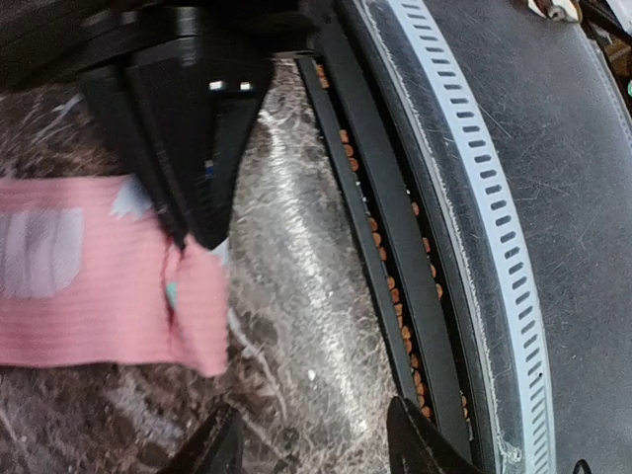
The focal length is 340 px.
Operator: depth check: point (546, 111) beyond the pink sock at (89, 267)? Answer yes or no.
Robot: yes
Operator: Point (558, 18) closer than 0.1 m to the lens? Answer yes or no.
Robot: no
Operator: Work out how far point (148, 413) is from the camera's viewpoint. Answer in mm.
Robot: approx. 130 mm
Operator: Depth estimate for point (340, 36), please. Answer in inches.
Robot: approx. 7 in
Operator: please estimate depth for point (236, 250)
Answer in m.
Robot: approx. 0.15 m
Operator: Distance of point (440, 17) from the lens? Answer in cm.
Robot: approx. 22 cm
